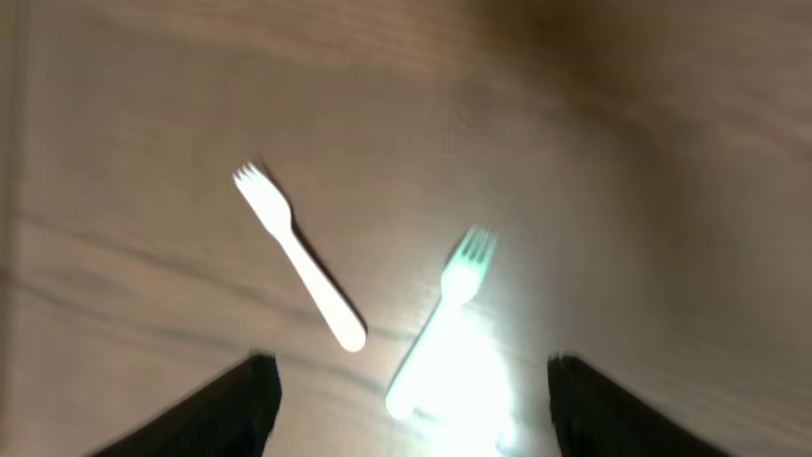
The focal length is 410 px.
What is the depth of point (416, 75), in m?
0.291
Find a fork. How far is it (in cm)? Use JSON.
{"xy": [269, 203], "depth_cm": 32.1}
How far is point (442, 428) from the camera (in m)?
0.321
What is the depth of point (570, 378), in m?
0.082
